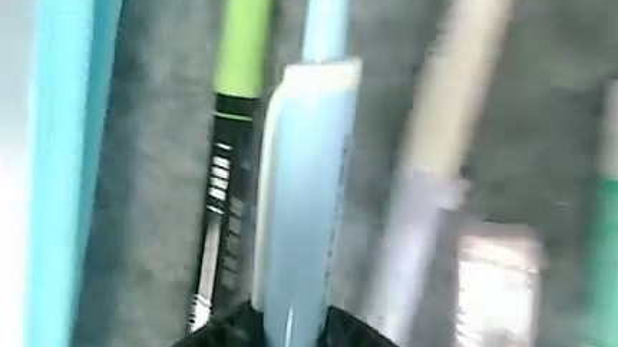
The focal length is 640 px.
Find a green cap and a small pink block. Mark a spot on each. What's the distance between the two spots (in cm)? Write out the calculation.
Green cap: at (238, 68), depth: about 14.4 cm
Small pink block: at (496, 311), depth: about 15.4 cm
Difference across the image: about 8.2 cm
Depth difference = 15.4 - 14.4 = 1.0 cm
Distance = sqrt(difference across the image^2 + depth difference^2) = sqrt(8.2^2 + 1.0^2) = 8.3 cm
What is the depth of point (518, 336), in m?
0.155
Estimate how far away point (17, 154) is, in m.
0.159
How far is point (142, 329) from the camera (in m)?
0.175
